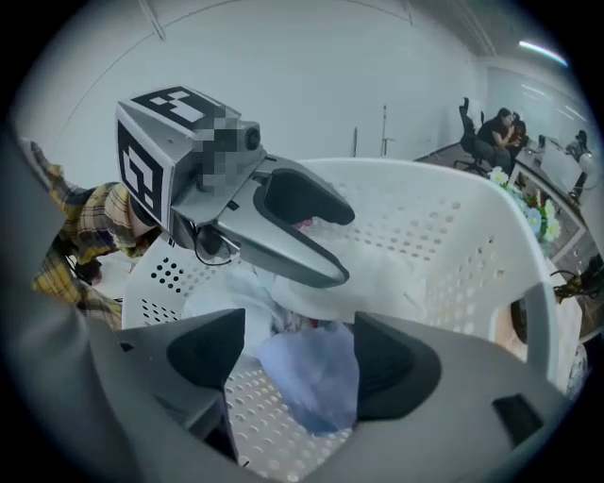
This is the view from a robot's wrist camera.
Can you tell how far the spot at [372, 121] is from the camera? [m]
1.110 meters
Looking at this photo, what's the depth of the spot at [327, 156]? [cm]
121.7 centimeters
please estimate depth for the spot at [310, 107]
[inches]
34.8 inches
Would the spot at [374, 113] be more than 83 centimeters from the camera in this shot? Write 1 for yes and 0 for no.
1
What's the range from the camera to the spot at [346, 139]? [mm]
1167 millimeters
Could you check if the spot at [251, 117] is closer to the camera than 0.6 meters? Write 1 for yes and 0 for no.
0
